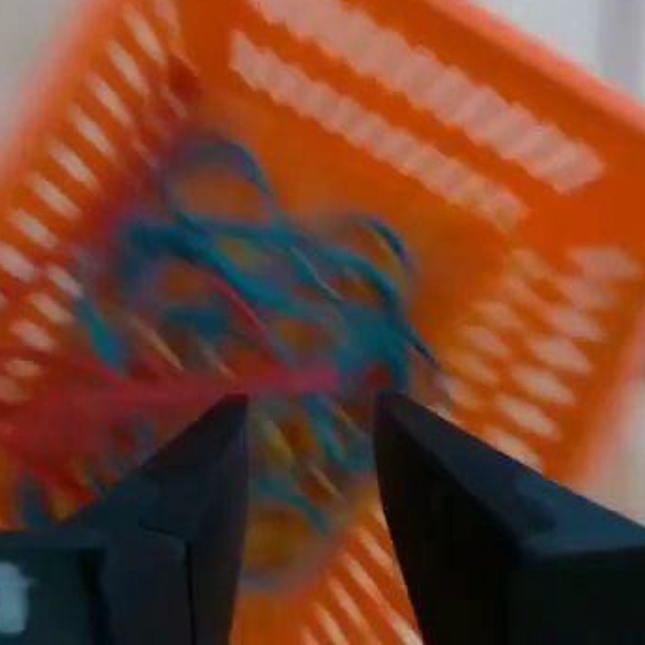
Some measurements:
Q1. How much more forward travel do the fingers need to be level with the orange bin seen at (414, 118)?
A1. Approx. 1.5 inches

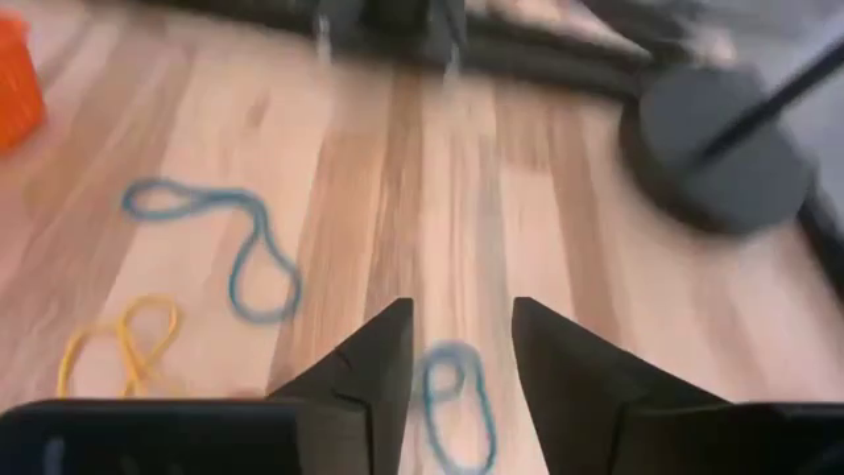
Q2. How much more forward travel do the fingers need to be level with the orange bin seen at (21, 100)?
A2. Approx. 6.1 inches

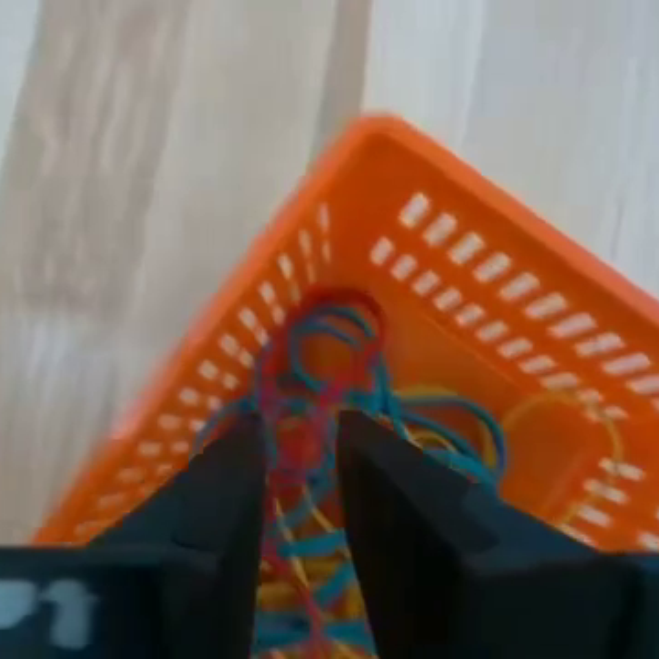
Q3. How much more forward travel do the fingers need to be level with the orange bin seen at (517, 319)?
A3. Approx. 1.4 inches

